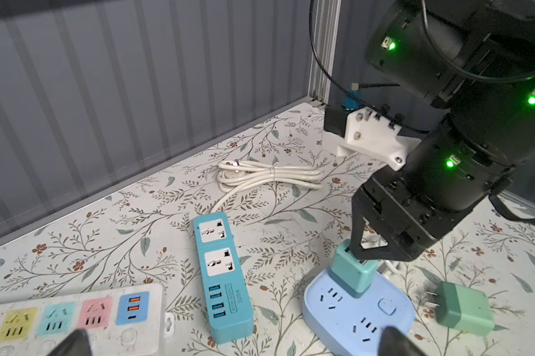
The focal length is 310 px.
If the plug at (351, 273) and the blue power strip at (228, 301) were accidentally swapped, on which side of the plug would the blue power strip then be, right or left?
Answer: right
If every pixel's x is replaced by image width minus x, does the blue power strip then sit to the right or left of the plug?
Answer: right
